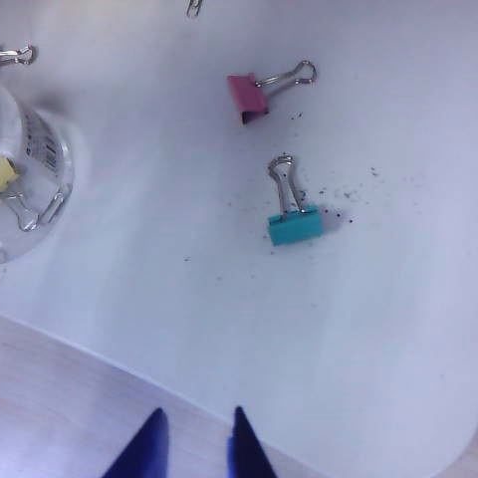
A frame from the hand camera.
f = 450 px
1. how far forward along the tool axis is the teal clip located at (296,224) relative to the finger tips
A. 5.1 in
B. 47.5 in
C. 22.7 in
D. 10.8 in
A.
2. From the wrist camera, does the teal clip located at (296,224) show up left or right of the gripper?
A. left
B. right
B.
3. What translation, sideways and vertical only, points the jaws at the pink clip located at (249,97)? Answer in inches.
0.3 in to the right, 0.6 in up
